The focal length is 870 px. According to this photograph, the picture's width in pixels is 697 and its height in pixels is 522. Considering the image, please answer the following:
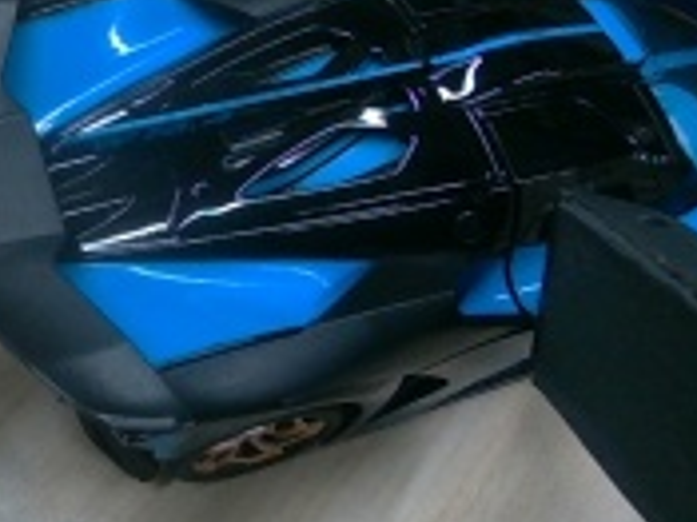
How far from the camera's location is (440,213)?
0.096 meters

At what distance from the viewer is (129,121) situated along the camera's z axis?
91mm

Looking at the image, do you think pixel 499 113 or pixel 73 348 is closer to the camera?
pixel 73 348

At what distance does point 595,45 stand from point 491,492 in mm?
59

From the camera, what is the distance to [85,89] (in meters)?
0.091

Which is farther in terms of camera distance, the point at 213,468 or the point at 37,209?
the point at 213,468

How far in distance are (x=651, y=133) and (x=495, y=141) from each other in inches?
0.82

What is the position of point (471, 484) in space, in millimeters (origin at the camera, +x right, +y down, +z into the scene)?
(15, 29, 124)

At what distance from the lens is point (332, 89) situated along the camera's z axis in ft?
0.323

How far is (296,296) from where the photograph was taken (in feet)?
0.290

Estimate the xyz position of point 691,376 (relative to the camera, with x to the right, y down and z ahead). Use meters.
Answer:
(0.027, 0.009, 0.078)

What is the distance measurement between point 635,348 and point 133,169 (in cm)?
5.0

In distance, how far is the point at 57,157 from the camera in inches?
3.41

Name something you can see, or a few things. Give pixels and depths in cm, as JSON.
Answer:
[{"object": "toy car", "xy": [348, 165], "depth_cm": 9.5}]

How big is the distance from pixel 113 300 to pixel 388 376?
0.098 feet

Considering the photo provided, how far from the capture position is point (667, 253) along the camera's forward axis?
0.277 feet

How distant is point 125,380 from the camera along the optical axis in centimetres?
7.9
